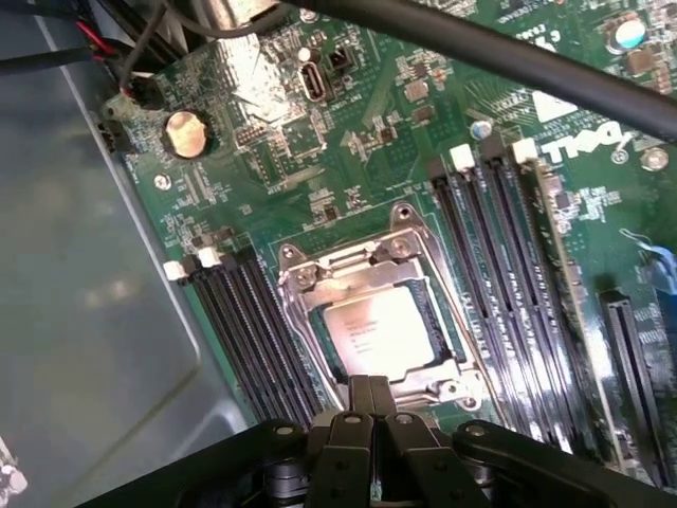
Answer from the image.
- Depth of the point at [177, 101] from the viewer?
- approx. 18.7 cm
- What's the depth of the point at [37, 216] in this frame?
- approx. 15.4 cm
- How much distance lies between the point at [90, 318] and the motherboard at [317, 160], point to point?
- approx. 11.2 cm
